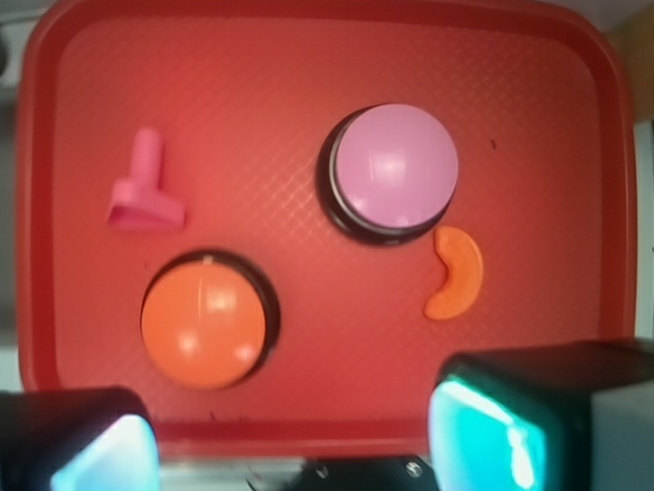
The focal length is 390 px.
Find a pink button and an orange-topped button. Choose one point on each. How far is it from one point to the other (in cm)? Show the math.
Pink button: pixel (396, 155), depth ~ 21.6 cm
Orange-topped button: pixel (211, 313), depth ~ 21.2 cm
Offset across the image ~ 13.6 cm
Depth offset = 21.6 - 21.2 = 0.4 cm
Total distance = sqrt(offset across the image**2 + depth offset**2) = sqrt(13.6**2 + 0.4**2) = 13.6 cm
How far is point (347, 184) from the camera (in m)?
0.218
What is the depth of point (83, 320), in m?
0.246
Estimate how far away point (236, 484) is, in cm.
26.1
